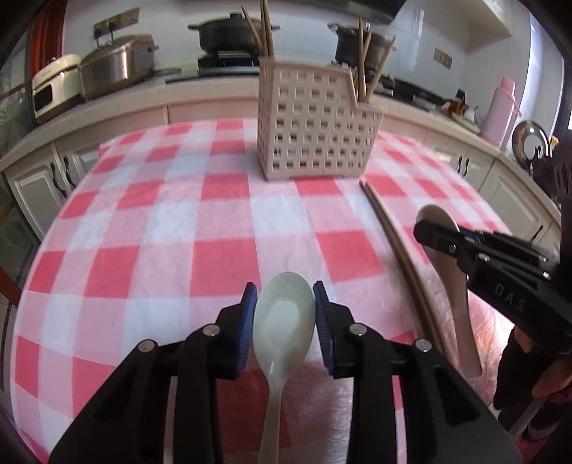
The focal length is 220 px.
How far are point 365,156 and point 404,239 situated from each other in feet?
0.41

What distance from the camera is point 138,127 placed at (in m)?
0.39

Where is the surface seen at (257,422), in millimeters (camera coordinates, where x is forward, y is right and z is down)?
(98, -17, 114)

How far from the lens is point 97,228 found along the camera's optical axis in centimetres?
18.5

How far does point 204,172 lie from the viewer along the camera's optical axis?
273 mm

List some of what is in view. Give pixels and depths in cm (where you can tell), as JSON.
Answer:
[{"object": "beige perforated utensil basket", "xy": [315, 121], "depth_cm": 21.9}, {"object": "beige spoon", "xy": [461, 303], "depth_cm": 12.5}, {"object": "pale speckled spoon", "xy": [282, 321], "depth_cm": 10.7}, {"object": "pink flask", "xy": [501, 107]}, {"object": "rice cooker", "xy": [114, 64]}]

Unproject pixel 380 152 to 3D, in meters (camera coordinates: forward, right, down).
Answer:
(0.393, 0.191, -0.166)

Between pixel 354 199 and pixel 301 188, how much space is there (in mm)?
67

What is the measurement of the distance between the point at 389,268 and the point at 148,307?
0.21 meters

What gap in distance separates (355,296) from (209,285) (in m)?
0.12

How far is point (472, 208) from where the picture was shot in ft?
1.00

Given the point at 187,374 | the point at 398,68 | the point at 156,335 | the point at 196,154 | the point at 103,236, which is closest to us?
the point at 187,374

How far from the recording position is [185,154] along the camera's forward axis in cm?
30.6

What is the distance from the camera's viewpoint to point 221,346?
0.07m

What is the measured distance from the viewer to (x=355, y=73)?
0.789 ft

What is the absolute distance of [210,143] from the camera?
338 mm

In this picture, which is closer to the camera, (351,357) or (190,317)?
(351,357)
